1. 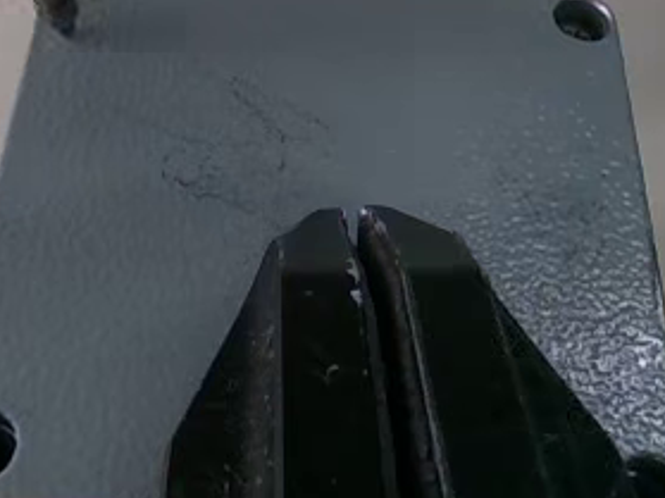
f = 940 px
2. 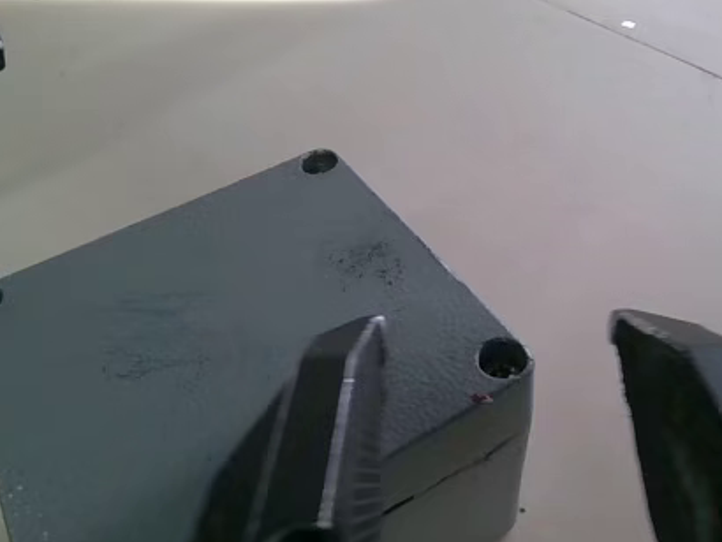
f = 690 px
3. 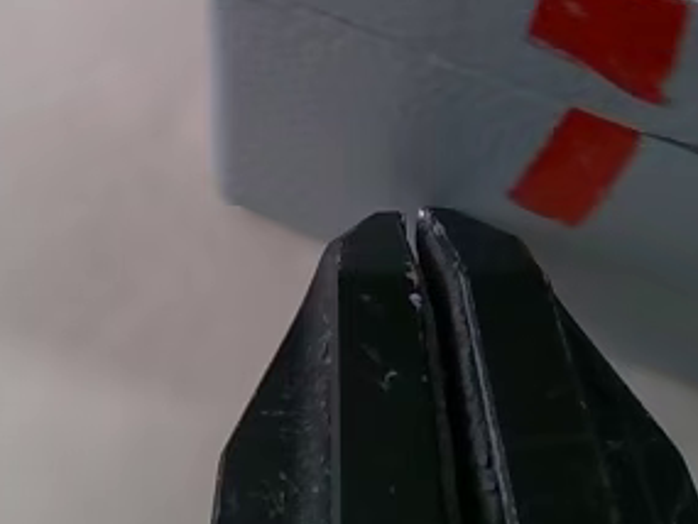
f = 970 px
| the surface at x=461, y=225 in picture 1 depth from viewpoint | 11cm. |
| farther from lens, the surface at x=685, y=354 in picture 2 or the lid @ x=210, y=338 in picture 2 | The lid @ x=210, y=338 in picture 2. |
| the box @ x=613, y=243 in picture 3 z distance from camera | 10cm. |
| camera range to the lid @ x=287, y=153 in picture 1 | 11cm. |
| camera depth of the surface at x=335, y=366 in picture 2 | 9cm. |
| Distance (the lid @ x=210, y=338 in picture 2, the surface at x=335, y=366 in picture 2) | 4cm. |
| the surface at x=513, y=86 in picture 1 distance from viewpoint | 12cm. |
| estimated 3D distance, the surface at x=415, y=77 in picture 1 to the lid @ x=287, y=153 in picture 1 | 2cm. |
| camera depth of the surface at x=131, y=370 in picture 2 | 11cm. |
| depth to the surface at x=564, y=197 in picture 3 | 9cm. |
